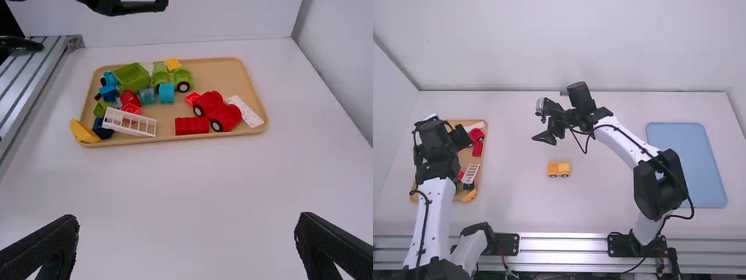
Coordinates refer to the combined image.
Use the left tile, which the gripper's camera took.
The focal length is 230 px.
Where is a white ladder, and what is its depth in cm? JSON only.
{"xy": [129, 122], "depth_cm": 44.1}
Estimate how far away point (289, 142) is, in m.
0.43
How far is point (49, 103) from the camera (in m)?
0.52
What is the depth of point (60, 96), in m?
0.53
